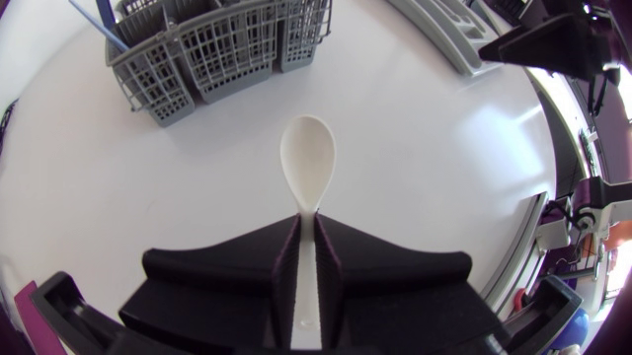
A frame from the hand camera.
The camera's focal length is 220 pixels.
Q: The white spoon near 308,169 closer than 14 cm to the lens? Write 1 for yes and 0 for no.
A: 1
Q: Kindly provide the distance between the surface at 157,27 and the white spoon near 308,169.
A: Roughly 21.9 cm.
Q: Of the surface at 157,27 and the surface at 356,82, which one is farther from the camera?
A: The surface at 356,82.
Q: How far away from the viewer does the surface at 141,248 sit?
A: Roughly 17.2 cm.
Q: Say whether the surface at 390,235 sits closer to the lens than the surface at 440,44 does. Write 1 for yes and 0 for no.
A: 1
